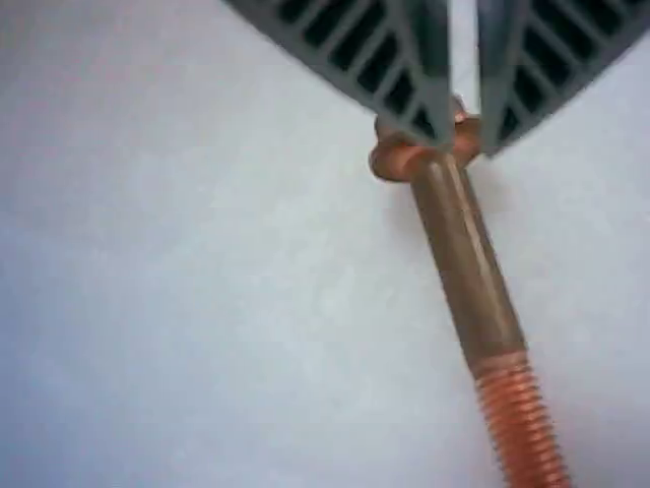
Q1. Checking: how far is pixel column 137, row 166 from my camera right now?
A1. 162 millimeters.

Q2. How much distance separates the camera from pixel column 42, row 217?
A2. 166 millimeters.

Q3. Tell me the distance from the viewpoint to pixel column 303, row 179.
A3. 167 millimeters.

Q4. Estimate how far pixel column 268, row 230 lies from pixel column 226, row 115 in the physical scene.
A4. 44 millimeters.

